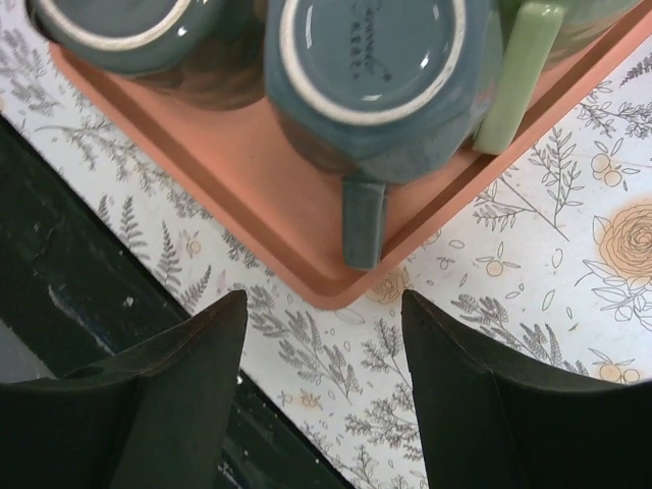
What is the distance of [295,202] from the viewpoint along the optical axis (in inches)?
9.10

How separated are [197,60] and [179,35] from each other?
0.01m

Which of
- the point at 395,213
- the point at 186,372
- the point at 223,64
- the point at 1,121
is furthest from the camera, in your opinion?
the point at 1,121

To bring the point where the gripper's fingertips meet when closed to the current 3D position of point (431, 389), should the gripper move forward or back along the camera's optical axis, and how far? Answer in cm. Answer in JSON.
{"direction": "back", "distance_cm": 4.5}

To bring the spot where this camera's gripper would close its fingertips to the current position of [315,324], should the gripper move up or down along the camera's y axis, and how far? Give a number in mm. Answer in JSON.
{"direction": "down", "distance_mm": 29}

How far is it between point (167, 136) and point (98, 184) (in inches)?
2.93

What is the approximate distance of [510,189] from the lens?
0.22m

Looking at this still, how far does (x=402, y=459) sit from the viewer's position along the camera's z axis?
0.26m

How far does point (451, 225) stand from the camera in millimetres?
230

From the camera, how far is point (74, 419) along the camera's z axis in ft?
0.16

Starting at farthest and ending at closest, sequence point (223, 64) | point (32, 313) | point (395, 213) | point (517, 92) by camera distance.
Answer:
point (32, 313) > point (395, 213) > point (223, 64) > point (517, 92)

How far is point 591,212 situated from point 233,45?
0.654ft

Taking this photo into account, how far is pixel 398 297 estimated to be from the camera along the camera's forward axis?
0.801ft

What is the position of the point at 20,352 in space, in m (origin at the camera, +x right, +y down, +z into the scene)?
(-0.241, 0.082, 0.311)

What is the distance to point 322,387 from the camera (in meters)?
0.27

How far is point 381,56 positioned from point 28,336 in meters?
0.34

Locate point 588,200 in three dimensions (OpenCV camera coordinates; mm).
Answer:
(141, -26, 214)

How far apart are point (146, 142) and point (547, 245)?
230 mm

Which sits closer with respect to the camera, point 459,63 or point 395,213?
point 459,63

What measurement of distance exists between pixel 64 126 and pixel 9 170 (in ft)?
0.20

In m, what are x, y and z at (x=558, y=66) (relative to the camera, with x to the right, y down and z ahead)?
(0.112, -0.088, 0.190)

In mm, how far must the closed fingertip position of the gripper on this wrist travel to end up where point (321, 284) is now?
74

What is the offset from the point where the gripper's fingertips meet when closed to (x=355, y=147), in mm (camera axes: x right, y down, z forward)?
(9, -47, -40)

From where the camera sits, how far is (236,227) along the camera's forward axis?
0.22m

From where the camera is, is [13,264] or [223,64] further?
[13,264]

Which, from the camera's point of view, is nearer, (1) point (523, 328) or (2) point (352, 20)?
(2) point (352, 20)

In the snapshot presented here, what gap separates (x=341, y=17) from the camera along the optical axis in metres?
0.10
